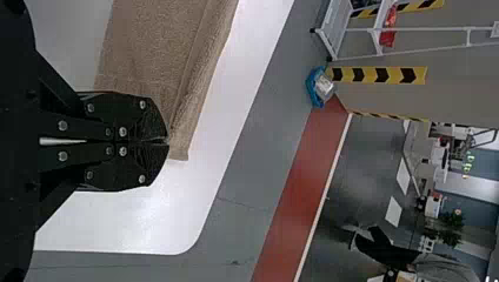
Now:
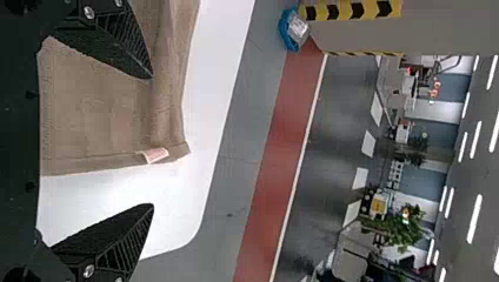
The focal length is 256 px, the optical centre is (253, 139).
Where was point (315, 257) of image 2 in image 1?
out of view
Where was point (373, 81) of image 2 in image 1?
[400, 147]
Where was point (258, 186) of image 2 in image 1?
[269, 237]
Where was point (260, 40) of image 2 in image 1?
[286, 93]
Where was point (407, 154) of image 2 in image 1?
[439, 231]
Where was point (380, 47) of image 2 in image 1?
[407, 113]
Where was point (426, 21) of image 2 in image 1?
[451, 91]
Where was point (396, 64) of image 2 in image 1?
[424, 131]
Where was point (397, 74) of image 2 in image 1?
[425, 142]
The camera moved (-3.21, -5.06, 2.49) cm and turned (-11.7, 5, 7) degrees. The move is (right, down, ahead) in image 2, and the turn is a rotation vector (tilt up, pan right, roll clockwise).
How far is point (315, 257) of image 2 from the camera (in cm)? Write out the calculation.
Same point in image 1: out of view, so can't triangulate
Depth ≈ 453.8 cm
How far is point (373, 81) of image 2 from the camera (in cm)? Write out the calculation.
Same point in image 1: (400, 147)
Lens distortion: small
Without the rotation = (400, 147) rotated by (11.7, -5, -7) degrees = (371, 79)
Parallax in x = 371 − 373 = -2 px, too small to triangulate
Depth ≈ 579.9 cm
